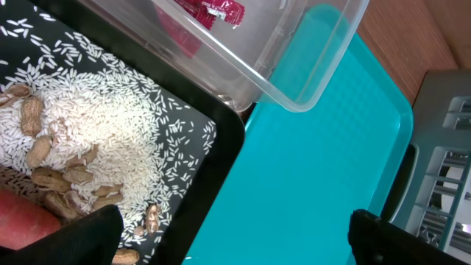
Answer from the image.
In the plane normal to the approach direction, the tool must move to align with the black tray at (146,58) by 7.1 cm left and 4.2 cm up.
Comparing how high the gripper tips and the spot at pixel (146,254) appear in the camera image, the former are higher.
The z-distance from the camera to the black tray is 18.9 cm.
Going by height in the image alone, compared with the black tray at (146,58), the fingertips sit lower.
